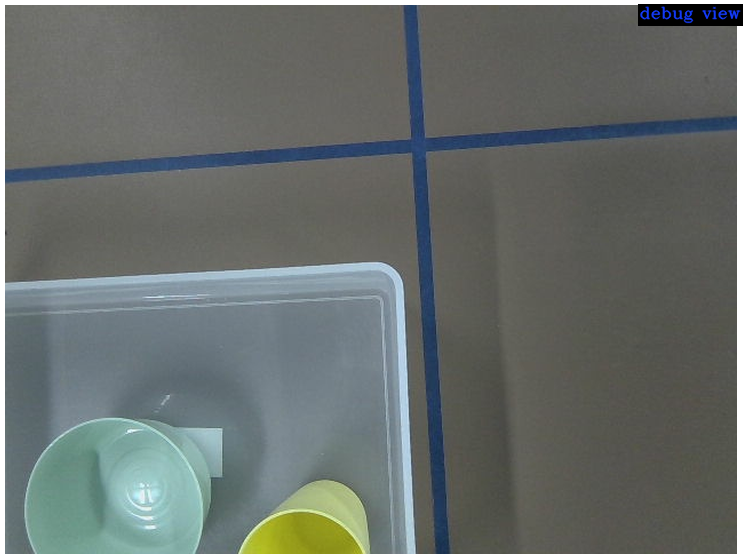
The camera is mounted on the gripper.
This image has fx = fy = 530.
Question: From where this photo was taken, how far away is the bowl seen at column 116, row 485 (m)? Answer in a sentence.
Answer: The camera sees the bowl seen at column 116, row 485 at a depth of 0.378 m.

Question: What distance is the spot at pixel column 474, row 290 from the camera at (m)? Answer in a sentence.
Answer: The spot at pixel column 474, row 290 appears at a camera distance of 0.375 m.

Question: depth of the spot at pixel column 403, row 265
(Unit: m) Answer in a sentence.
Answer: The spot at pixel column 403, row 265 is at a depth of 0.378 m.

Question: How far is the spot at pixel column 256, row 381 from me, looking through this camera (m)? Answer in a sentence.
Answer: The distance between the lens and the spot at pixel column 256, row 381 is 0.380 m.

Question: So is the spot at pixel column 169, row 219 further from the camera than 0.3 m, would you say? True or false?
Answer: true

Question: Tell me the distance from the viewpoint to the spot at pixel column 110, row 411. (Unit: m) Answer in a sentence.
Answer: The spot at pixel column 110, row 411 is at a depth of 0.386 m.

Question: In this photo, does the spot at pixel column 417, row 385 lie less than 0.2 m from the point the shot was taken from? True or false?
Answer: false

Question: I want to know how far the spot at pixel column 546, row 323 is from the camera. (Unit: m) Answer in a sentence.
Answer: The depth of the spot at pixel column 546, row 323 is 0.370 m.

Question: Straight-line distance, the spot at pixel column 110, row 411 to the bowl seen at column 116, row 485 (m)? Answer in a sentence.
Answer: The bowl seen at column 116, row 485 lies at a distance from the spot at pixel column 110, row 411 of about 0.052 m.

